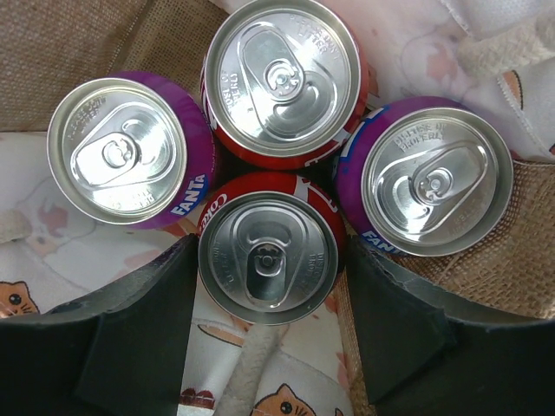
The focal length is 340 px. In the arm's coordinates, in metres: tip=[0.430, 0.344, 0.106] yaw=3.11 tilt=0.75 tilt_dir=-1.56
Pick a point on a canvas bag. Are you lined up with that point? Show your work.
Canvas bag: at (486, 273)
Going straight down, the gripper lands at: (273, 247)
Gap right in the image ≈ 0.085 m
Gap up in the image ≈ -0.006 m
Image right, in the arm's axes = (cos(yaw), sin(yaw)) = (cos(3.11), sin(3.11)) = (-1.000, 0.032)
Image up, in the arm's axes = (-sin(yaw), cos(yaw)) = (-0.032, -1.000)
Move = gap right × image right + gap up × image up = 0.085 × (-1.000, 0.032) + (-0.006) × (-0.032, -1.000) = (-0.085, 0.009) m
Target = tip + move = (0.430, 0.344) + (-0.085, 0.009) = (0.345, 0.353) m
Distance to move = √((-0.085)² + 0.009²) = 0.085 m
Lined up (within 0.02 m)? 0.085 ≥ 0.02, so no
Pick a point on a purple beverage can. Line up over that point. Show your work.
Purple beverage can: at (133, 152)
Going straight down, the gripper lands at: (273, 247)
Gap right in the image ≈ -0.048 m
Gap up in the image ≈ 0.041 m
Image right, in the arm's axes = (cos(yaw), sin(yaw)) = (cos(3.11), sin(3.11)) = (-1.000, 0.032)
Image up, in the arm's axes = (-sin(yaw), cos(yaw)) = (-0.032, -1.000)
Move = gap right × image right + gap up × image up = -0.048 × (-1.000, 0.032) + 0.041 × (-0.032, -1.000) = (0.047, -0.043) m
Target = tip + move = (0.430, 0.344) + (0.047, -0.043) = (0.477, 0.301) m
Distance to move = √(0.047² + (-0.043)²) = 0.064 m
Lined up before moving (within 0.02 m)? 0.064 ≥ 0.02, so no
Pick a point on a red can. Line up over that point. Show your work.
Red can: at (272, 243)
Going straight down, the gripper lands at: (273, 247)
Gap right in the image ≈ 0.001 m
Gap up in the image ≈ 0.007 m
Image right, in the arm's axes = (cos(yaw), sin(yaw)) = (cos(3.11), sin(3.11)) = (-1.000, 0.032)
Image up, in the arm's axes = (-sin(yaw), cos(yaw)) = (-0.032, -1.000)
Move = gap right × image right + gap up × image up = 0.001 × (-1.000, 0.032) + 0.007 × (-0.032, -1.000) = (-0.001, -0.007) m
Target = tip + move = (0.430, 0.344) + (-0.001, -0.007) = (0.429, 0.337) m
Distance to move = √((-0.001)² + (-0.007)²) = 0.007 m
Lined up before moving (within 0.02 m)? 0.007 < 0.02, so yes
